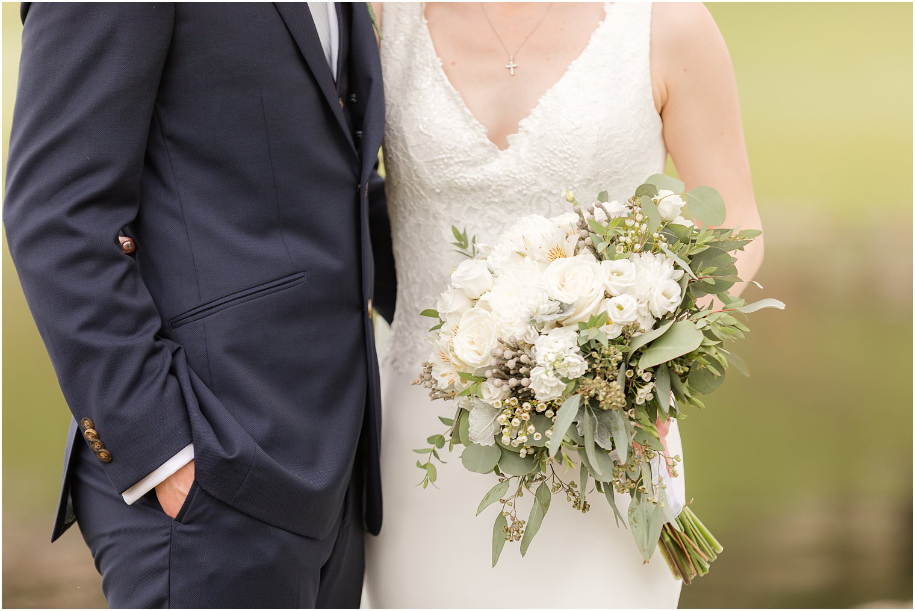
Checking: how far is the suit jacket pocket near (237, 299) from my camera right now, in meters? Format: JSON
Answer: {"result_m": 0.994}
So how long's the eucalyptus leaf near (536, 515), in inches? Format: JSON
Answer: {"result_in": 2.6}
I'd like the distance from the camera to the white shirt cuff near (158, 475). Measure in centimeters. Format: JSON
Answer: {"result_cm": 94.7}
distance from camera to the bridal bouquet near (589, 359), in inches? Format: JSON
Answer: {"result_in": 34.4}
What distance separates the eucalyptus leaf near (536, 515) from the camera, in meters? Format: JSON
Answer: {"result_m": 0.918}
